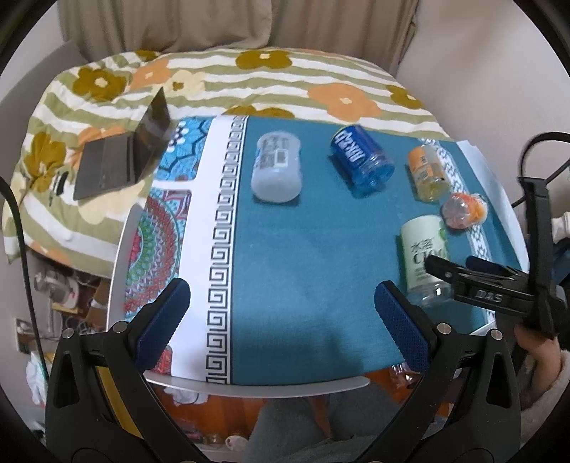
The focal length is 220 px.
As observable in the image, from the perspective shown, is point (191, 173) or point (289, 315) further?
point (191, 173)

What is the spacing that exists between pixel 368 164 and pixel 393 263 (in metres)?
0.130

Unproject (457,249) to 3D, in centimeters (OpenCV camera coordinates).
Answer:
(28.5, 5.2, 27.4)

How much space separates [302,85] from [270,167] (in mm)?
700

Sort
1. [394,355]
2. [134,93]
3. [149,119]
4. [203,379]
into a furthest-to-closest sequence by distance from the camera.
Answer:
[134,93] > [149,119] > [394,355] > [203,379]

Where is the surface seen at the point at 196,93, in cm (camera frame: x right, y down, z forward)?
(-33.5, -47.3, 69.6)

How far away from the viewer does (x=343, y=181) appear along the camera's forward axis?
0.307 meters

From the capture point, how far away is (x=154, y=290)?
0.205m

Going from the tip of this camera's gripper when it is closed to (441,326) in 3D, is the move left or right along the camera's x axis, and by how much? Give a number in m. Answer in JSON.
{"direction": "right", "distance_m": 0.064}

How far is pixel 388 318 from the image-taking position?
0.090 meters

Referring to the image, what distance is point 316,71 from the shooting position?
0.811 meters

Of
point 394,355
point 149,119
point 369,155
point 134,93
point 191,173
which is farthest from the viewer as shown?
point 134,93

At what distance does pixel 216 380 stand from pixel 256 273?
4.99 inches

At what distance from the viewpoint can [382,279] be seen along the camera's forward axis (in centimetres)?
24.2

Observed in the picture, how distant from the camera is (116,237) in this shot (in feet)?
1.458

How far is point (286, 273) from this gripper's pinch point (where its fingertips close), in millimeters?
109

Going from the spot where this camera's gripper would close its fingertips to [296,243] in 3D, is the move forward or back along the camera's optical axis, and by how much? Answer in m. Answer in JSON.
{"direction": "forward", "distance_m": 0.124}

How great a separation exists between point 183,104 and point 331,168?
2.093ft

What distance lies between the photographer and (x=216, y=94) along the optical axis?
697 millimetres

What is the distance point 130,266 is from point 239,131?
0.847 ft

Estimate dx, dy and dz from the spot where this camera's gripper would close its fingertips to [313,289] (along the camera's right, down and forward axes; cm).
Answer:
(3.3, 4.4, 10.0)

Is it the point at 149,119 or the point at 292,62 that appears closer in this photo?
the point at 149,119

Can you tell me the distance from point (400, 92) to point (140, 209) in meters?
1.148

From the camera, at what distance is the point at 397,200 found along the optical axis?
302mm

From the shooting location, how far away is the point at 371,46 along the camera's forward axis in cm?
102.5

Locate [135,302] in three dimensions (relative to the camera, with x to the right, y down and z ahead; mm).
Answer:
(-165, 95, 189)

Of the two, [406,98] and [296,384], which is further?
[406,98]
